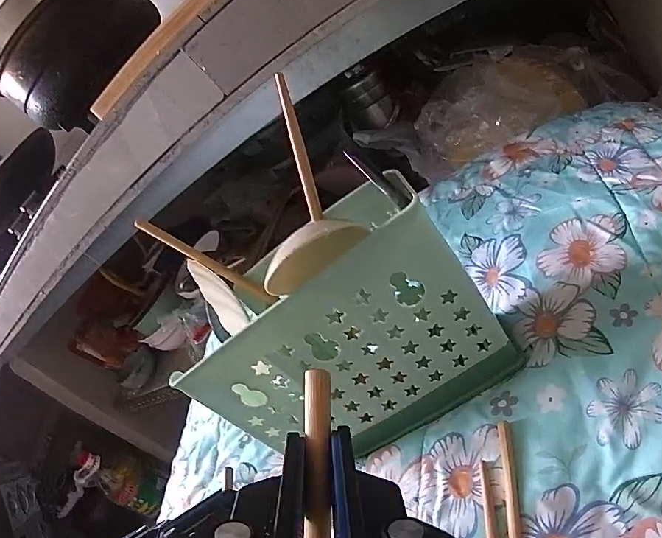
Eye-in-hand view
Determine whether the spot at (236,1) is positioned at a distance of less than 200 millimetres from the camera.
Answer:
no
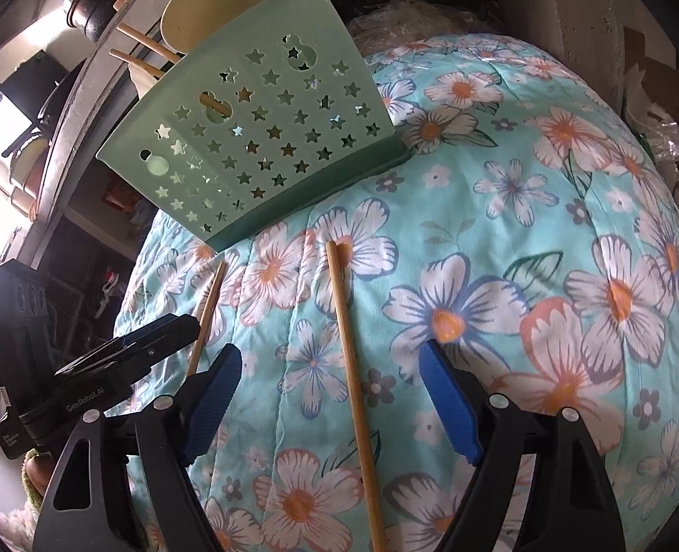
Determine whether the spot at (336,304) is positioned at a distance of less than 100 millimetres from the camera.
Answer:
no
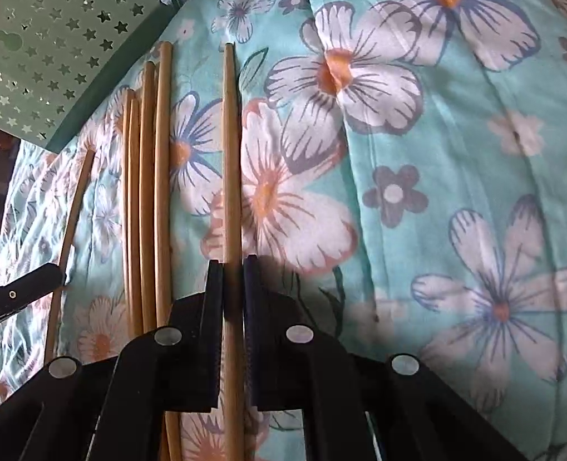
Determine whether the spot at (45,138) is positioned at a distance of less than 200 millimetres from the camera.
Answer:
no
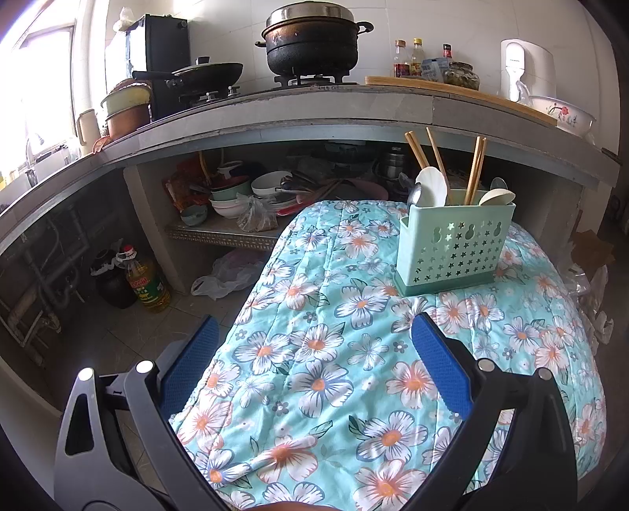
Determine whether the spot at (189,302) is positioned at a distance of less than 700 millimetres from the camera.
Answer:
no
